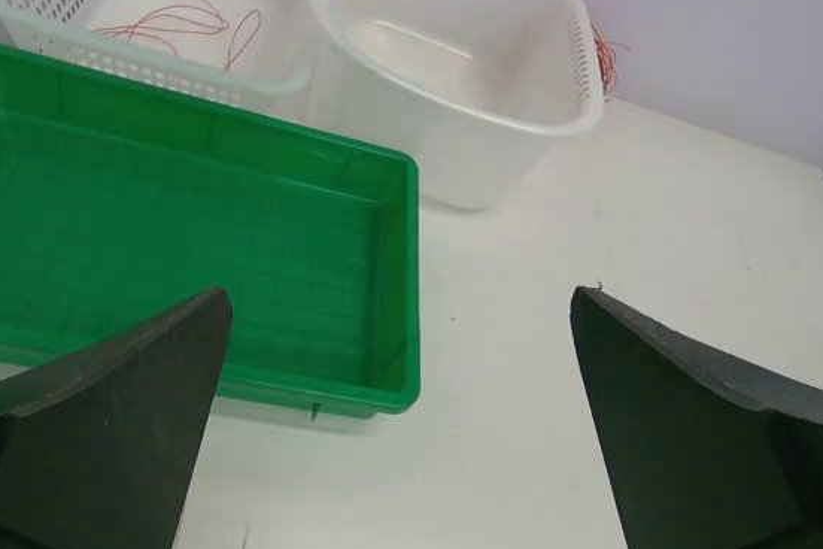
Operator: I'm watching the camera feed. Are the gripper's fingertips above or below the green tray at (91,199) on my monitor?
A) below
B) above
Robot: A)
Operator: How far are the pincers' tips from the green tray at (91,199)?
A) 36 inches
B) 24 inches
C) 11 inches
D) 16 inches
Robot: D)
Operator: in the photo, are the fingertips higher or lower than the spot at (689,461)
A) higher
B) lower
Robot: A)
